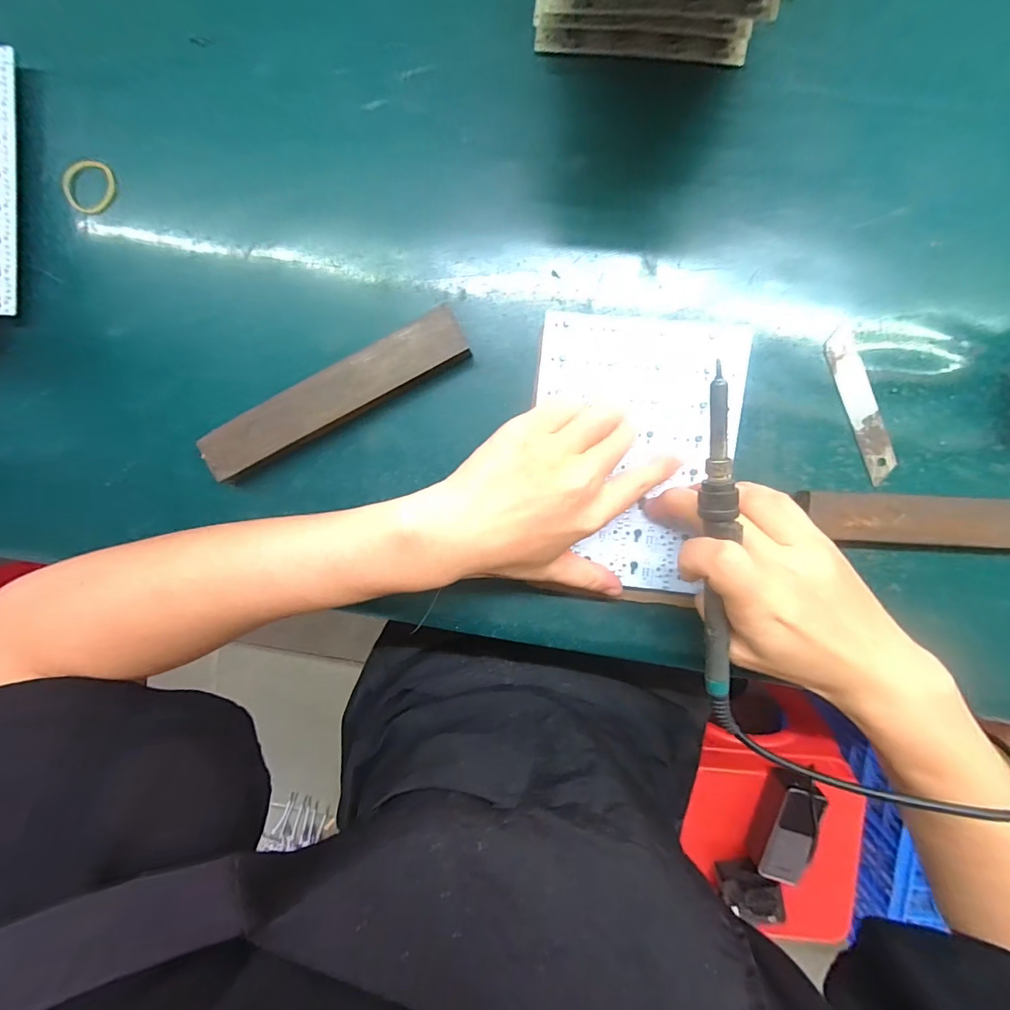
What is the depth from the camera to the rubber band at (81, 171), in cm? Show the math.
Edges: (88, 159), (88, 216)
True size across the view ~ 3.9 cm
Size in pixels = 216 - 159 = 57 px
Focal length ~ 470 px
Depth = focal length * true size / size in pixels = 470 * 3.9 / 57 = 32.2 cm
